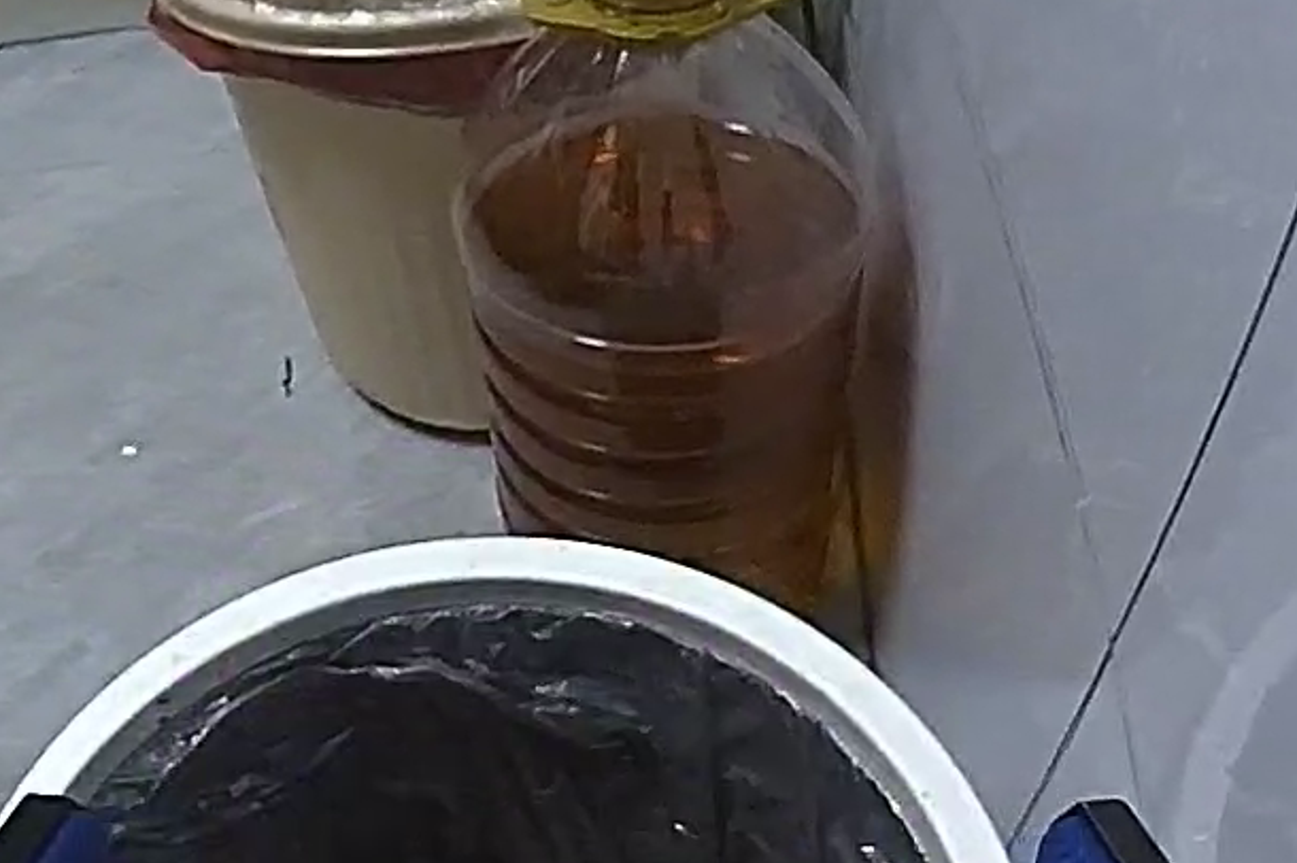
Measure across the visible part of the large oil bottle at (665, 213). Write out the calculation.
Physical size ≈ 15.1 cm
Edge pixels: (463, 191), (869, 236)
Apparent size = √((869 - 463)² + (236 - 191)²) = 408 px
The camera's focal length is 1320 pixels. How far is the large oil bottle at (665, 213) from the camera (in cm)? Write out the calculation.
Distance = focal length × physical size / apparent size = 1320 × 15.1 / 408 = 48.9 cm
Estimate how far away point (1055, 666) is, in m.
0.301
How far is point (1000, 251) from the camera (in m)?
0.352
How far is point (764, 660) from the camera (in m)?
0.306
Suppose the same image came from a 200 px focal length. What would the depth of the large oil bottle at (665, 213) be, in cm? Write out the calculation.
Distance = focal length × physical size / apparent size = 200 × 15.1 / 408 = 7.4 cm
